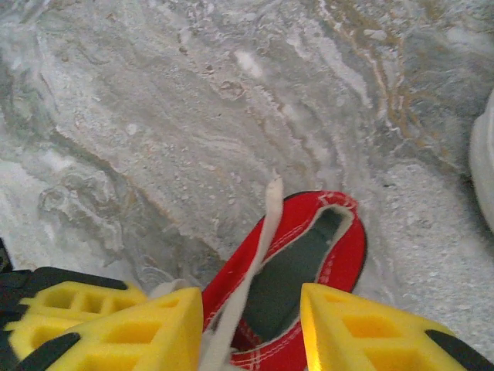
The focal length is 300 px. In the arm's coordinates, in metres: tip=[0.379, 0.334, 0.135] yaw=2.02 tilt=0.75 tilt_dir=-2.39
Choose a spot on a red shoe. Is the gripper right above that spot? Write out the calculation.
Red shoe: at (318, 243)
Going straight down, the gripper lands at: (282, 288)
Error right in the picture ≈ 0.018 m
Error up in the picture ≈ 0.020 m
Picture right, in the arm's axes = (cos(yaw), sin(yaw)) = (cos(2.02), sin(2.02)) = (-0.434, 0.901)
Picture up, in the arm's axes = (-sin(yaw), cos(yaw)) = (-0.901, -0.434)
Move = error right · picture right + error up · picture up = 0.018 · (-0.434, 0.901) + 0.020 · (-0.901, -0.434) = (-0.026, 0.008) m
Target = tip + move = (0.379, 0.334) + (-0.026, 0.008) = (0.353, 0.342) m
Distance to move = √((-0.026)² + 0.008²) = 0.027 m
Lined up (within 0.02 m)? 0.027 ≥ 0.02, so no
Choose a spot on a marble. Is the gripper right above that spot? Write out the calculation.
Marble: at (151, 115)
Going straight down, the gripper lands at: (282, 288)
Error right in the picture ≈ -0.116 m
Error up in the picture ≈ 0.138 m
Picture right, in the arm's axes = (cos(yaw), sin(yaw)) = (cos(2.02), sin(2.02)) = (-0.434, 0.901)
Picture up, in the arm's axes = (-sin(yaw), cos(yaw)) = (-0.901, -0.434)
Move = error right · picture right + error up · picture up = -0.116 · (-0.434, 0.901) + 0.138 · (-0.901, -0.434) = (-0.074, -0.164) m
Target = tip + move = (0.379, 0.334) + (-0.074, -0.164) = (0.305, 0.170) m
Distance to move = √((-0.074)² + (-0.164)²) = 0.180 m
Lined up (within 0.02 m)? 0.180 ≥ 0.02, so no
